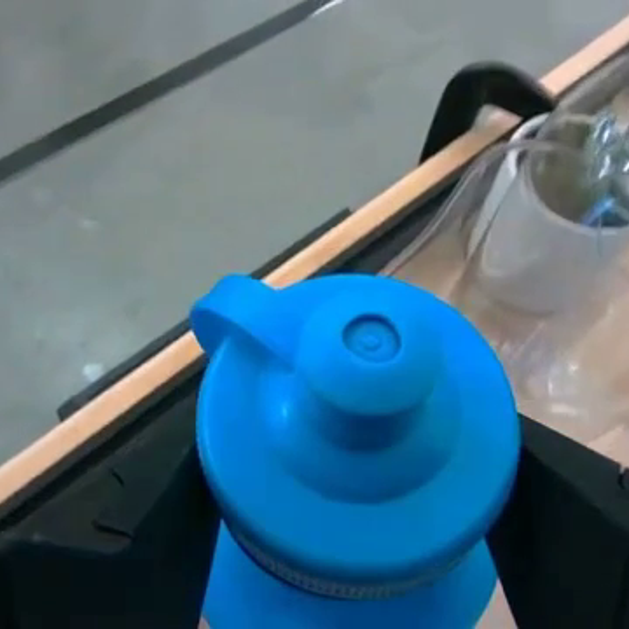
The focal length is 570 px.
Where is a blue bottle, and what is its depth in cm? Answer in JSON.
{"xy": [355, 411], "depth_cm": 6.8}
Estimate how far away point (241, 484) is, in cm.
7.5
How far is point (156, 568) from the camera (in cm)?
6.5
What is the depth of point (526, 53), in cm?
174.1
